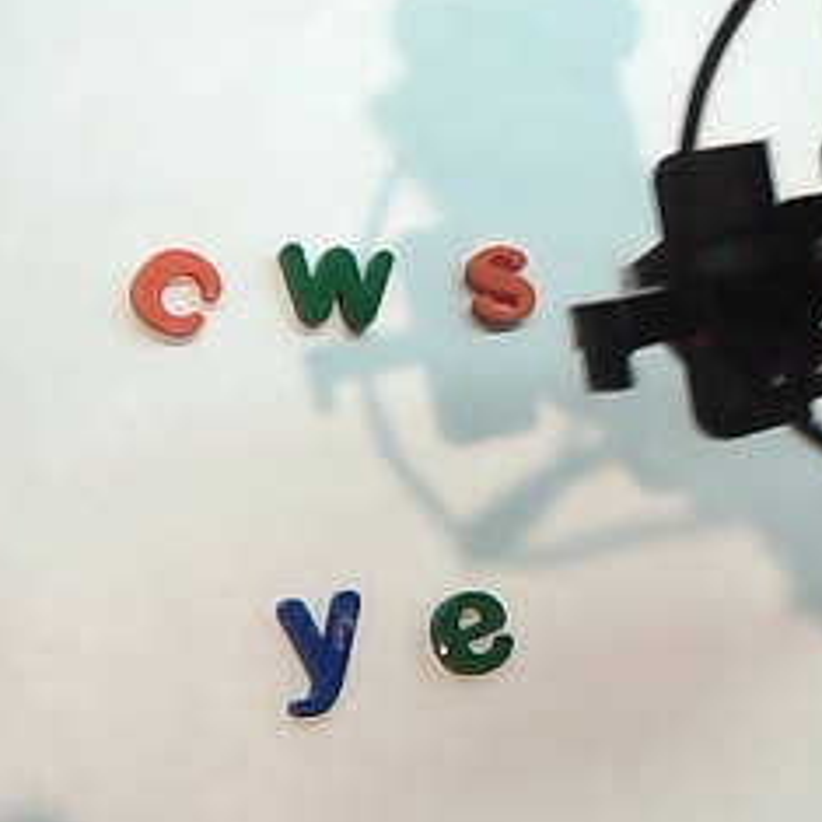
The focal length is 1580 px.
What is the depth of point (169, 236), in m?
0.445
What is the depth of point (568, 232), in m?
0.497
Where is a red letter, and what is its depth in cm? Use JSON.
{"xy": [169, 267], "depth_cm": 44.0}
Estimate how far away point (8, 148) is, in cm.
43.1
